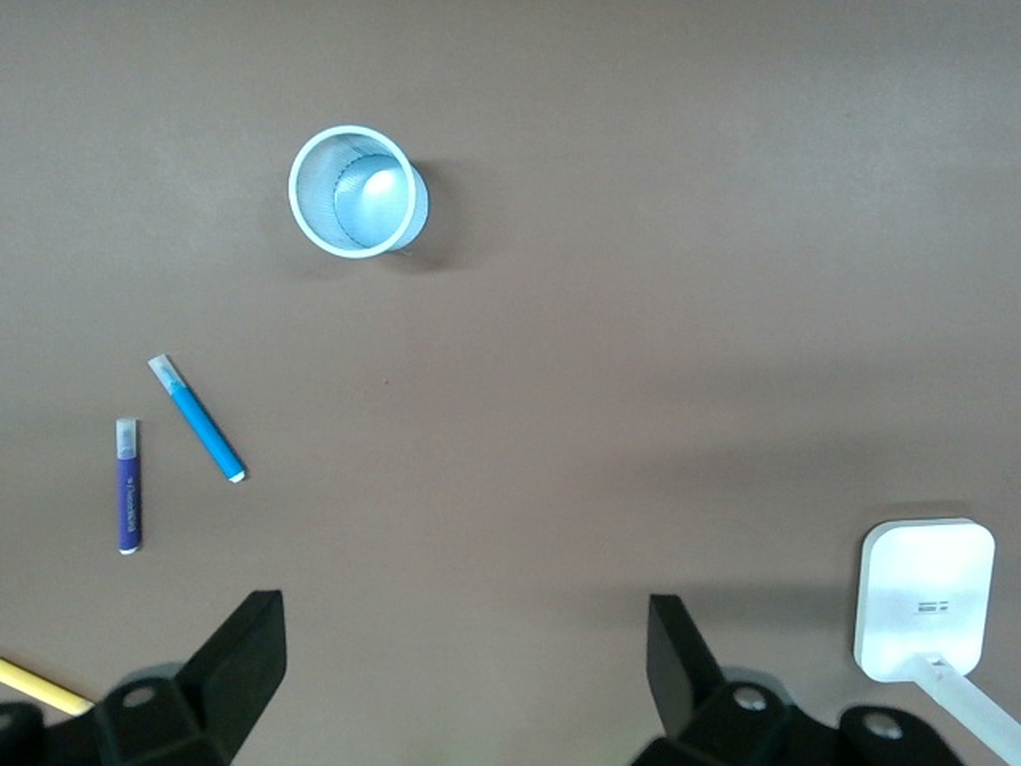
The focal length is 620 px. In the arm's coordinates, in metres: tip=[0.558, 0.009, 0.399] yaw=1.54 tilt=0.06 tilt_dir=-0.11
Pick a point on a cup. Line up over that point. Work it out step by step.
Cup: at (359, 198)
Where the gripper would land: (499, 372)
Offset right in the picture: about -0.116 m
Offset up in the picture: about 0.151 m
Picture right, in the arm's axes = (cos(yaw), sin(yaw)) = (cos(1.54), sin(1.54)) = (0.031, 1.000)
Picture up, in the arm's axes = (-sin(yaw), cos(yaw)) = (-1.000, 0.031)
Move = offset right * picture right + offset up * picture up = -0.116 * (0.031, 1.000) + 0.151 * (-1.000, 0.031) = (-0.155, -0.111) m
Target = tip + move = (0.558, 0.009) + (-0.155, -0.111) = (0.403, -0.102) m
Distance to move = sqrt((-0.155)^2 + (-0.111)^2) = 0.191 m
Lined up to begin with (within 0.02 m)? 0.191 >= 0.02, so no
